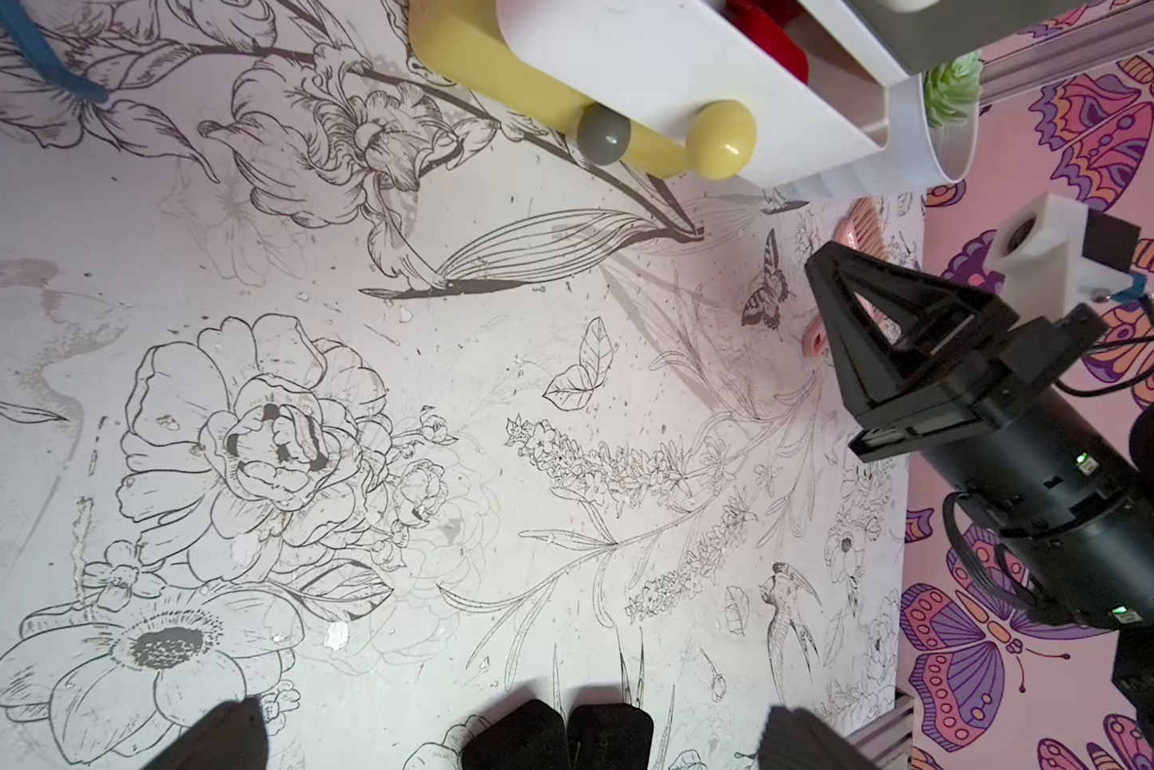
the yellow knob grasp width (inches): 1.2
